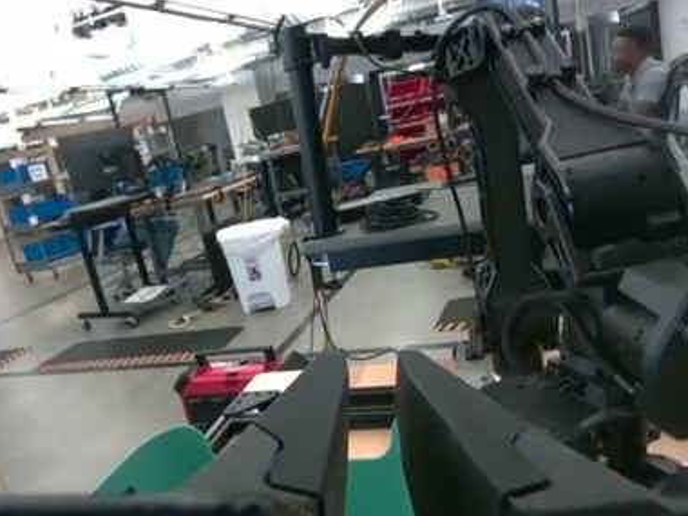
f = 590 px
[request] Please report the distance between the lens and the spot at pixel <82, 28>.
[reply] 5.14 m.
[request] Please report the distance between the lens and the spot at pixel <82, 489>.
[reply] 2.32 m.
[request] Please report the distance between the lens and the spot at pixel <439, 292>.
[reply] 3.88 m.
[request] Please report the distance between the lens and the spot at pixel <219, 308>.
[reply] 4.32 m.
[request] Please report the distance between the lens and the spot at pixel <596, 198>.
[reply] 0.34 m.
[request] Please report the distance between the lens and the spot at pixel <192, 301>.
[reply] 4.60 m.
